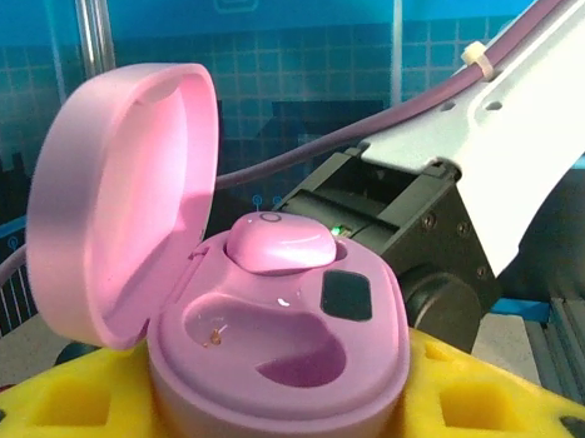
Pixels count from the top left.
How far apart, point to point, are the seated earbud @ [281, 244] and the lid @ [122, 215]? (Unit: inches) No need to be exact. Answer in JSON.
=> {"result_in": 1}
